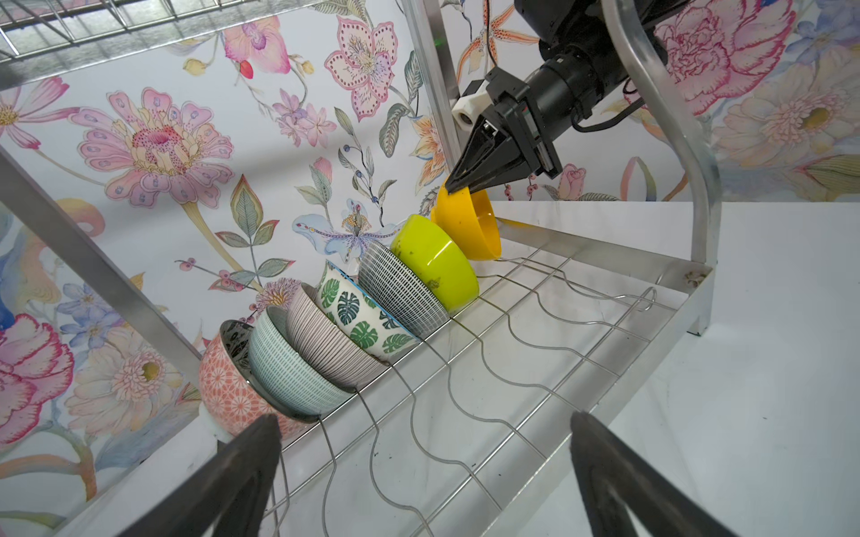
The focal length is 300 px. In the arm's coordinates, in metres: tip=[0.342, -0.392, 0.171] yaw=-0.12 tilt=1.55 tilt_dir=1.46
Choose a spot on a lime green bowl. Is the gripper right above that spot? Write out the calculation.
Lime green bowl: at (437, 265)
Going straight down, the gripper lands: below the image
Offset right in the image: about 0.000 m
Offset up in the image: about 0.182 m
Image right, in the arm's axes = (cos(yaw), sin(yaw)) = (cos(-0.12), sin(-0.12)) = (0.993, -0.120)
Image up, in the arm's axes = (-sin(yaw), cos(yaw)) = (0.120, 0.993)
Move = offset right * image right + offset up * image up = 0.000 * (0.993, -0.120) + 0.182 * (0.120, 0.993) = (0.022, 0.181) m
New position = tip + move = (0.342, -0.392) + (0.022, 0.181) = (0.364, -0.211) m
Length of the move = sqrt(0.022^2 + 0.181^2) = 0.182 m
Lined up (within 0.02 m)? 0.182 >= 0.02, so no
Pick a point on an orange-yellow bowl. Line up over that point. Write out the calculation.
Orange-yellow bowl: at (469, 227)
Going straight down, the gripper lands: below the image
Offset right in the image: about 0.038 m
Offset up in the image: about 0.237 m
Image right, in the arm's axes = (cos(yaw), sin(yaw)) = (cos(-0.12), sin(-0.12)) = (0.993, -0.120)
Image up, in the arm's axes = (-sin(yaw), cos(yaw)) = (0.120, 0.993)
Move = offset right * image right + offset up * image up = 0.038 * (0.993, -0.120) + 0.237 * (0.120, 0.993) = (0.066, 0.231) m
New position = tip + move = (0.342, -0.392) + (0.066, 0.231) = (0.408, -0.161) m
Length of the move = sqrt(0.066^2 + 0.231^2) = 0.240 m
Lined up already (within 0.02 m)? 0.240 >= 0.02, so no
